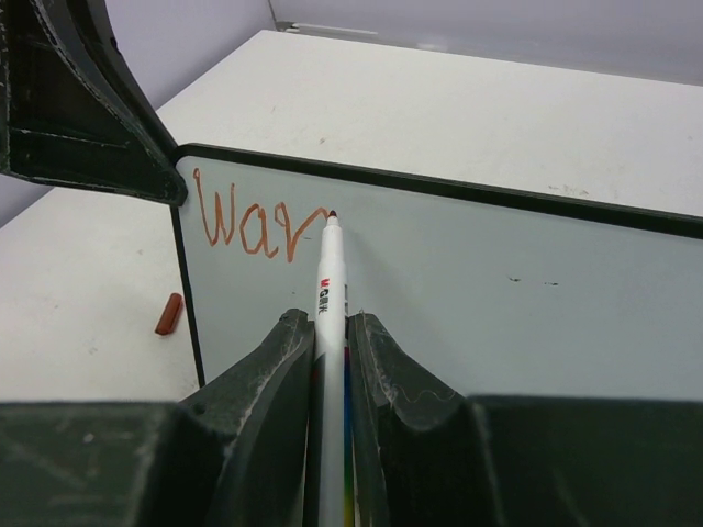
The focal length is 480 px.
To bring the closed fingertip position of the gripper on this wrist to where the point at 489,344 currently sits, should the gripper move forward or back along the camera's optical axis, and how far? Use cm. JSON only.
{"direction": "forward", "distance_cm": 4.5}

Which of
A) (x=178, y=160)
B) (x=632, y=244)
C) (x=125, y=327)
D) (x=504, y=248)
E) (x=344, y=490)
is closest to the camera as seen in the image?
(x=344, y=490)

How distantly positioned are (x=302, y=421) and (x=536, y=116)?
0.516 metres

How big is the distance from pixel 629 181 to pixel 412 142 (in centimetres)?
22.1

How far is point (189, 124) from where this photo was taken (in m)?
0.663

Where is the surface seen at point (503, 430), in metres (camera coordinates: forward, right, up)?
(0.031, 0.010, -0.011)

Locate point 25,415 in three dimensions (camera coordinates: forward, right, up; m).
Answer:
(0.031, -0.022, -0.010)

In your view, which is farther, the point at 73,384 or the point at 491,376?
the point at 73,384

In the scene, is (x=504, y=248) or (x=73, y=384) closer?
(x=504, y=248)

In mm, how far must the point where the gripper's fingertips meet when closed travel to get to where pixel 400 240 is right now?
59

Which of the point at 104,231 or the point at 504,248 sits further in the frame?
the point at 104,231

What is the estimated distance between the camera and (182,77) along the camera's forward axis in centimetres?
75.0

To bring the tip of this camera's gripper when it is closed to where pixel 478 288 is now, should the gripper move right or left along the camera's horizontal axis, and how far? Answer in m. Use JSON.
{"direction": "right", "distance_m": 0.056}

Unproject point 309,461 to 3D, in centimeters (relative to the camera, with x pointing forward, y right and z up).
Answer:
(10.4, -0.9, -4.3)

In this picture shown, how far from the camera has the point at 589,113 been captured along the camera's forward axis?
20.23 inches

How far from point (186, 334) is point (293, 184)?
0.871 ft

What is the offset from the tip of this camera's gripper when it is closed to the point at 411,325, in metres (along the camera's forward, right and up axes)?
(0.060, 0.032, -0.009)

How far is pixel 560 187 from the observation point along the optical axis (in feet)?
1.482

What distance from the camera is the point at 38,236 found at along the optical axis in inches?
22.22

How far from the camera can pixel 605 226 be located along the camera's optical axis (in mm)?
156

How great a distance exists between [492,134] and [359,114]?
16.8 cm

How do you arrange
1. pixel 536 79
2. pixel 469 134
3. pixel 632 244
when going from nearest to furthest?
pixel 632 244, pixel 469 134, pixel 536 79

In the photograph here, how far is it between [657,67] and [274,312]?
564mm

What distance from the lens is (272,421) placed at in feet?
0.211

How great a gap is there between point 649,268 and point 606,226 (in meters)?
0.019

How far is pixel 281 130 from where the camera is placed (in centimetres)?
60.8

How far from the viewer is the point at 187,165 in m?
0.237
